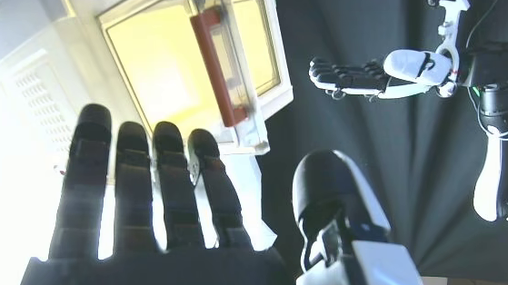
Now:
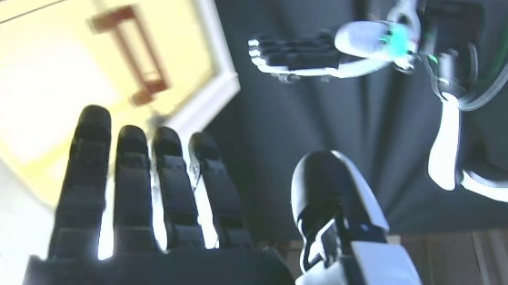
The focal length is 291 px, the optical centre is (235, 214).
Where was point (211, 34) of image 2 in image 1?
[276, 53]
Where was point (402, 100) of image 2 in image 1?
[451, 135]
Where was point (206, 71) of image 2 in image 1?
[269, 80]
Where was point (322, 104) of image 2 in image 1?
[371, 134]
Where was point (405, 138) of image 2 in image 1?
[454, 173]
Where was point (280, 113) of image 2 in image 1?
[330, 138]
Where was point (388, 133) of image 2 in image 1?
[436, 167]
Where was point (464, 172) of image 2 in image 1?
out of view
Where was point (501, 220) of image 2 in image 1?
out of view
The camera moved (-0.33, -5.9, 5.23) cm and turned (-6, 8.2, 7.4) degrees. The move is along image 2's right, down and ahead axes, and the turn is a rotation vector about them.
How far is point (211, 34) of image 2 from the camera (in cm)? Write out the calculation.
Same point in image 1: (276, 53)
Lens distortion: small
Corrected for the turn = (276, 53) rotated by (6, -8.2, -7.4) degrees = (211, 10)
Disparity in y = 10 − 34 = -24 px
Pixels from centre = 10 − 214 = -204 px
Depth = (focal length × move down − pixels from centre × move ahead) / disparity = (291 × (-5.9) − (-204) × 5.23) / (-24) = (-1716.9 − (-1066.92)) / (-24) = -649.98 / (-24) = 27.1 cm
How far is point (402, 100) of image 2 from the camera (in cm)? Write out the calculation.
Same point in image 1: (451, 135)
Lens distortion: too large to triangulate
Estimated depth ≈ 71.6 cm
